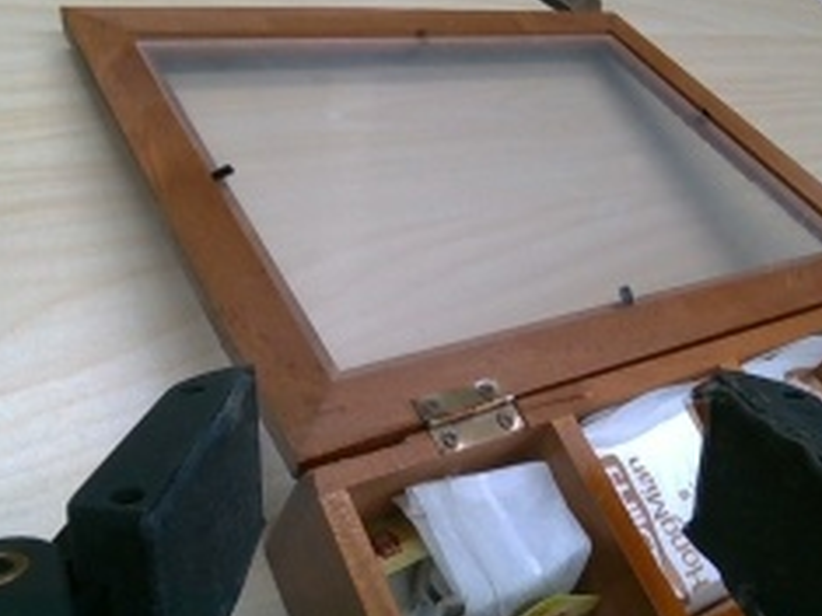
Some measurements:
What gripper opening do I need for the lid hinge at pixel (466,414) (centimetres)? 1.4
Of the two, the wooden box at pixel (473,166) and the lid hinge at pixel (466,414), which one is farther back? wooden box
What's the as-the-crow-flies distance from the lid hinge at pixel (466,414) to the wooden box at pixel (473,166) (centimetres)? 15.8
